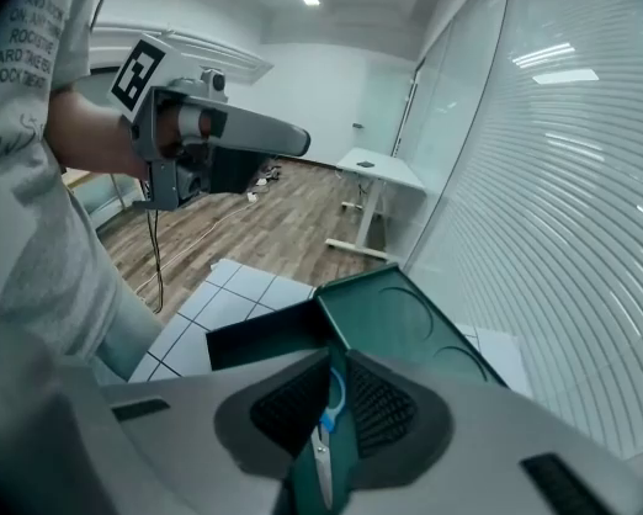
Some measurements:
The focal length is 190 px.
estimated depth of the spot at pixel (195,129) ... 4.7 inches.
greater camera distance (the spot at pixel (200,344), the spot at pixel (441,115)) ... The spot at pixel (441,115).
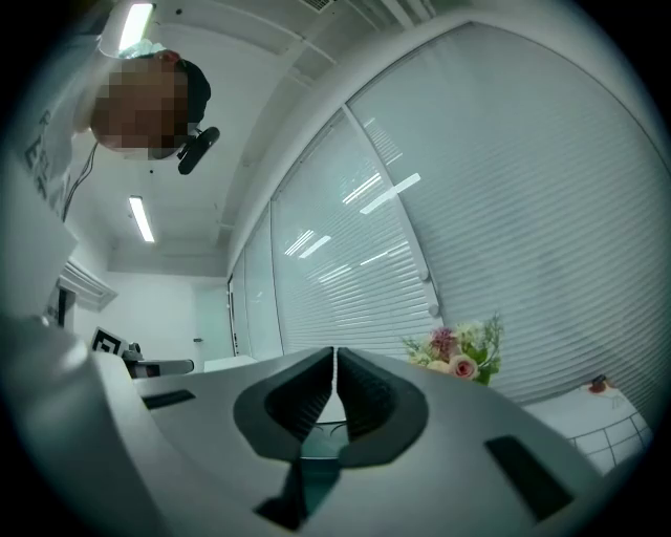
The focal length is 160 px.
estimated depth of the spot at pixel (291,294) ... 42.3 inches.
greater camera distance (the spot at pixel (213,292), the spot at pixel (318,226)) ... The spot at pixel (213,292).
